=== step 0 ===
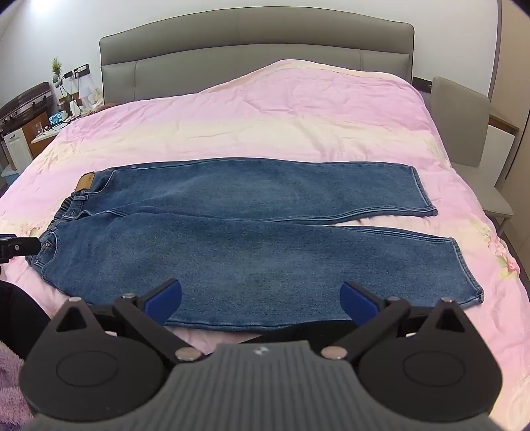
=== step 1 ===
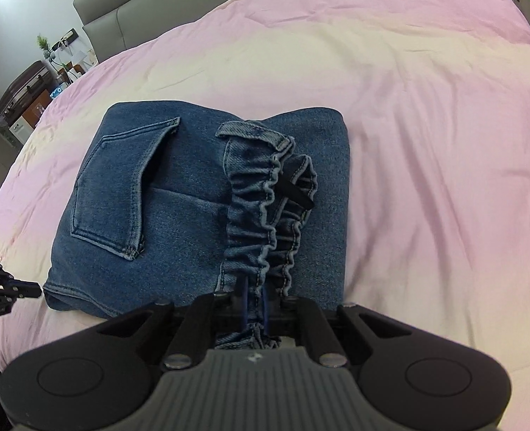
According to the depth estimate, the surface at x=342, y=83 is 31.9cm from the camera.
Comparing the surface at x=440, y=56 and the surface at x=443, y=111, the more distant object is the surface at x=440, y=56.
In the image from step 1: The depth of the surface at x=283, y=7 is 48.8cm.
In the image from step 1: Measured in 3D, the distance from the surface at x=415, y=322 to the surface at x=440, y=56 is 37.7cm.
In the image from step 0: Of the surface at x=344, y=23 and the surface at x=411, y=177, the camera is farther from the surface at x=344, y=23.
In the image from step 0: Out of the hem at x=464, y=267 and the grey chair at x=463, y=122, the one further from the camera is the grey chair.
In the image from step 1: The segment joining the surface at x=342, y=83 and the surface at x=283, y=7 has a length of 35.4cm.
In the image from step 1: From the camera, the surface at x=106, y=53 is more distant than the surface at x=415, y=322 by 89.4cm.
